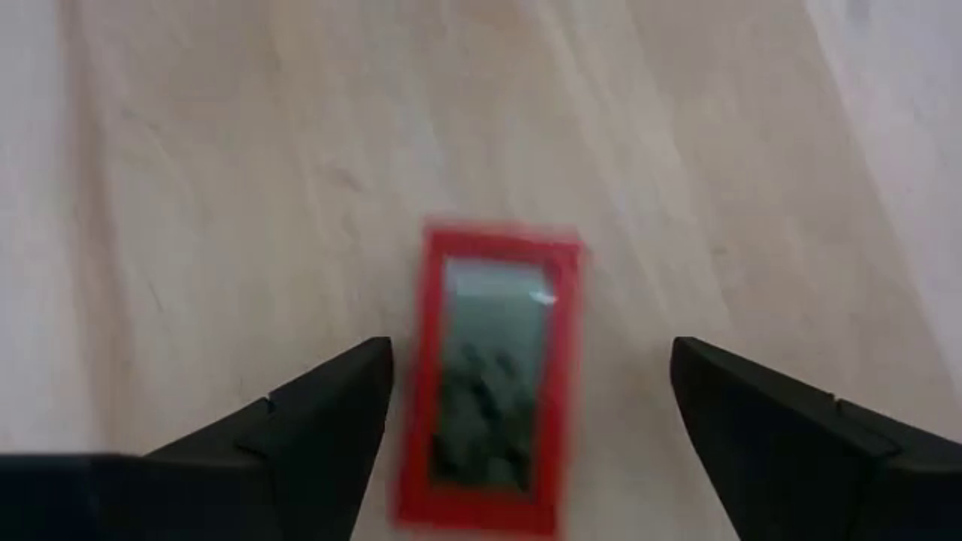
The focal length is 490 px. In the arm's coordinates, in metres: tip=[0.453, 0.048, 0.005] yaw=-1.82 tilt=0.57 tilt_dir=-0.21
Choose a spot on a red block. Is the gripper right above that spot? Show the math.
Red block: pixel (489, 374)
Where the gripper would land: (528, 355)
Gap right in the picture ≈ -0.008 m
Gap up in the picture ≈ -0.004 m
Picture right, in the arm's axes = (cos(yaw), sin(yaw)) = (cos(-1.82), sin(-1.82)) = (-0.247, -0.969)
Picture up, in the arm's axes = (-sin(yaw), cos(yaw)) = (0.969, -0.247)
Move = gap right × picture right + gap up × picture up = -0.008 × (-0.247, -0.969) + (-0.004) × (0.969, -0.247) = (-0.002, 0.009) m
New position = tip + move = (0.453, 0.048) + (-0.002, 0.009) = (0.451, 0.057) m
Length of the move = √((-0.002)² + 0.009²) = 0.009 m
Lined up (within 0.02 m)? 0.009 < 0.02, so yes
